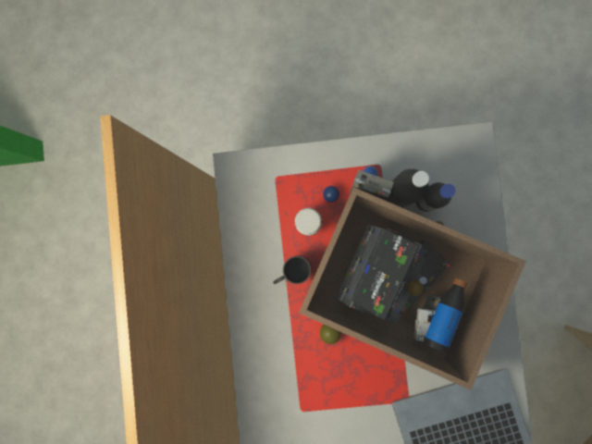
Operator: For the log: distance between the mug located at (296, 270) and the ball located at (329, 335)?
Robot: About 19 cm
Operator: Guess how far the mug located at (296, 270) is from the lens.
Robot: About 130 cm
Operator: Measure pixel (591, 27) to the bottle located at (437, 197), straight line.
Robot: About 136 cm
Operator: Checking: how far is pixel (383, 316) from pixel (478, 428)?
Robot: About 44 cm
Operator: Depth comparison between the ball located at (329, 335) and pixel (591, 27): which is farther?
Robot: Pixel (591, 27)
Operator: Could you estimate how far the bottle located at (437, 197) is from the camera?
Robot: About 112 cm
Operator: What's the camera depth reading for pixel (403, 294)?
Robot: About 121 cm
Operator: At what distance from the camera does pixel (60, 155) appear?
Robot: About 204 cm
